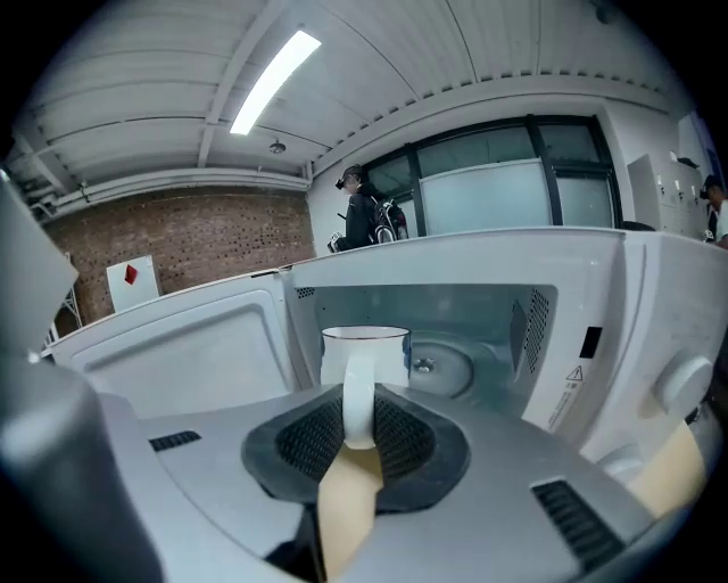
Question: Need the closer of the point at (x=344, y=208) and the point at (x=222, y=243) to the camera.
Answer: the point at (x=222, y=243)

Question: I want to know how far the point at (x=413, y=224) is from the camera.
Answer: Maybe 2.39 m.

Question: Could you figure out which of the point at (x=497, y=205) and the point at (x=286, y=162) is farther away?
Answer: The point at (x=286, y=162).

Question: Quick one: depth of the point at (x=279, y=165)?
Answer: The point at (x=279, y=165) sits about 2.35 m away.

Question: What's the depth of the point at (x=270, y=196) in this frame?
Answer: 2.49 m, roughly.

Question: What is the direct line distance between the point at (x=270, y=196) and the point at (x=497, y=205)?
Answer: They're about 3.40 m apart.

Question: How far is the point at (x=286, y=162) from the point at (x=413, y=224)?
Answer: I'd say 2.39 m.

